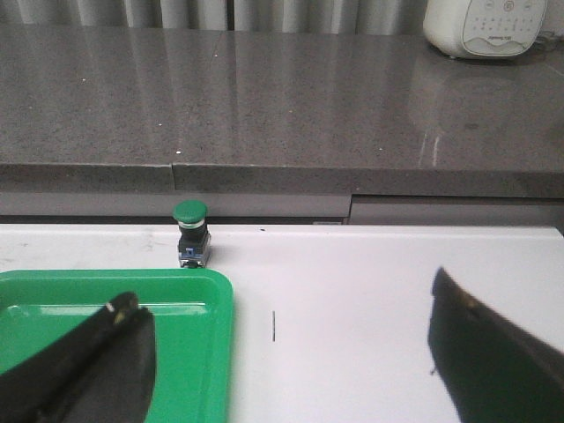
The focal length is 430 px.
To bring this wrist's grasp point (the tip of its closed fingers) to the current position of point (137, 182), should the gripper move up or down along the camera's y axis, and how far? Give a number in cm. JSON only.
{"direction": "up", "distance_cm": 5.4}

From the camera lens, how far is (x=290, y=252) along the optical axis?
537 millimetres

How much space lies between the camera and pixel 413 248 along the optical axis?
1.791 ft

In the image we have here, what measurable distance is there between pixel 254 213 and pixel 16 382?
50.9cm

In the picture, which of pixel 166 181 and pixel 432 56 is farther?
pixel 432 56

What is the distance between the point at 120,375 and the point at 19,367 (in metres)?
0.03

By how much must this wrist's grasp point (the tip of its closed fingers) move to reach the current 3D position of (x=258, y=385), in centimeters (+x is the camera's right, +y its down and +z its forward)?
(-2.2, 13.3, 27.5)

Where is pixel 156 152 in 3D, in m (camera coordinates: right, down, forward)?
(-0.153, -0.060, 0.542)

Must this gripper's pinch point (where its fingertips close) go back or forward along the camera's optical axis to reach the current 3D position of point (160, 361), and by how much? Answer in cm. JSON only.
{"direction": "forward", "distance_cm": 28.9}

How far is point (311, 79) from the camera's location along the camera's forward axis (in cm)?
78.0

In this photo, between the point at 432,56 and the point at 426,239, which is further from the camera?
the point at 432,56

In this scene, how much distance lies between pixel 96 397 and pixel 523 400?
0.263 feet

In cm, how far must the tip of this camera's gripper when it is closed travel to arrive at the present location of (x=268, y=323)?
34.3

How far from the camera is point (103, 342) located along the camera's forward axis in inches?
3.57

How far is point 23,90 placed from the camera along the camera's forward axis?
0.70 m

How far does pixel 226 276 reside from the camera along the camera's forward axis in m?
0.50

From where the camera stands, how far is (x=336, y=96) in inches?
28.21

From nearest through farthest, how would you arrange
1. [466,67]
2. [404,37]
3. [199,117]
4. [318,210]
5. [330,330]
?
[330,330] → [318,210] → [199,117] → [466,67] → [404,37]

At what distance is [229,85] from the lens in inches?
29.26

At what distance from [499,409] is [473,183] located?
1.649ft

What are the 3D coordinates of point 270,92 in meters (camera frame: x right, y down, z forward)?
(-0.015, -0.183, 0.726)

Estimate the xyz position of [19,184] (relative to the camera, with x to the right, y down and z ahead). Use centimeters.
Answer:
(-31.6, -2.0, 53.3)

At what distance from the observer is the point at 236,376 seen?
39.8 centimetres

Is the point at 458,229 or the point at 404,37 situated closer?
the point at 458,229

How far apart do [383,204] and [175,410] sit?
0.35 metres

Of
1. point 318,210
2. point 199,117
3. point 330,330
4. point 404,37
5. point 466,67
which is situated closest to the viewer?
point 330,330

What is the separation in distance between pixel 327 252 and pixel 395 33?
74.1 centimetres
